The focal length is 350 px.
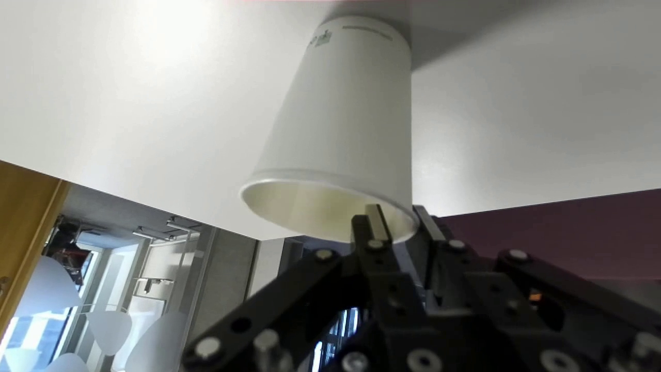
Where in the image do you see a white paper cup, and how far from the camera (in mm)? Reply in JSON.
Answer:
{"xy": [346, 113], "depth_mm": 140}

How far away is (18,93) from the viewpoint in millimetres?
287

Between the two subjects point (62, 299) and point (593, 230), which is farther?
point (62, 299)

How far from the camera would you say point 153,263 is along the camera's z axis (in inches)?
184.30

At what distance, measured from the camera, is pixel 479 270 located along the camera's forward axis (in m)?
0.111

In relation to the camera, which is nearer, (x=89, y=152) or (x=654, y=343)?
(x=654, y=343)

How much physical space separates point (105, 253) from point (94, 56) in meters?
5.503

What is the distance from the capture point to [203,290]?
3.308m

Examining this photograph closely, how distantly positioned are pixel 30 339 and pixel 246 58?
498.8 cm

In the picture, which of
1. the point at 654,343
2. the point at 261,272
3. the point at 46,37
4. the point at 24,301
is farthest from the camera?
the point at 261,272

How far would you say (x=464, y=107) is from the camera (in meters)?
0.215

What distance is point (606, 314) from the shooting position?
0.092 metres

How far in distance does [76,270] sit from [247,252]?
2.610 m

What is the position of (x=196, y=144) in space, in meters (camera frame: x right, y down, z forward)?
(-0.118, -0.038, 0.324)

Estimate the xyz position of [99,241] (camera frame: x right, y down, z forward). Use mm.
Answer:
(-3057, 754, 4801)

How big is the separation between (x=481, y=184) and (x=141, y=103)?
0.943 ft

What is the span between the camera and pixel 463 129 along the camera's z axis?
0.780ft

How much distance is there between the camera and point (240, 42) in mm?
195
